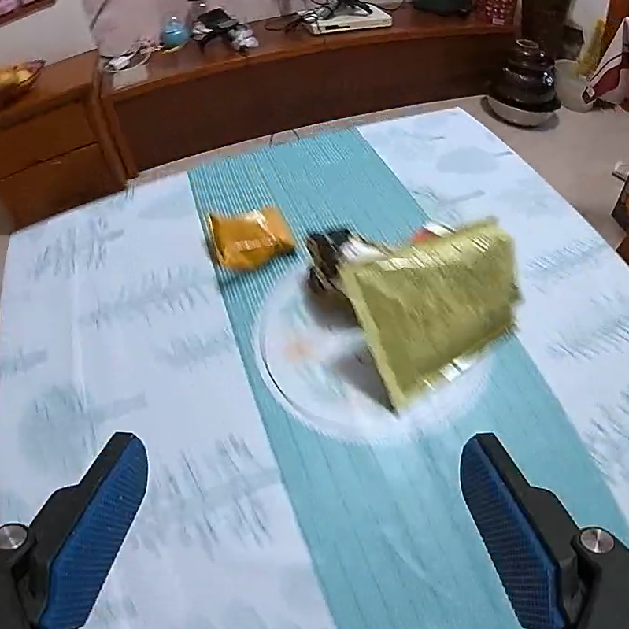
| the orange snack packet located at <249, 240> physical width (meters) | 0.077 |
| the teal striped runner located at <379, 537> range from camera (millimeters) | 290 |
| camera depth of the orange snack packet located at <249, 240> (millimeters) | 437 |
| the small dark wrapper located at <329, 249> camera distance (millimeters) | 389 |
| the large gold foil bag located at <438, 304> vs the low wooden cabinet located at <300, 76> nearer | large gold foil bag |
